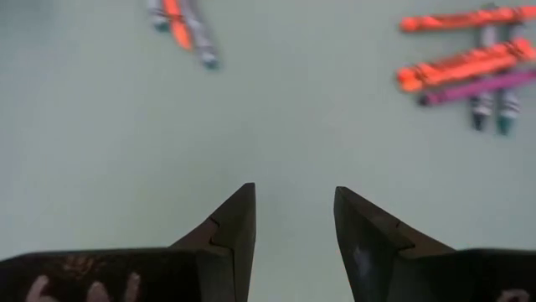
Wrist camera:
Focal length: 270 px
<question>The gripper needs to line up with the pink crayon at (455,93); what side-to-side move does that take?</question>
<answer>Right: 12.0 cm.</answer>
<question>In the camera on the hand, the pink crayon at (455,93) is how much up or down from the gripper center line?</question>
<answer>Up: 2.8 cm.</answer>
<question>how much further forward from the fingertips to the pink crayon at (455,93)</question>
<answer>9.8 cm.</answer>
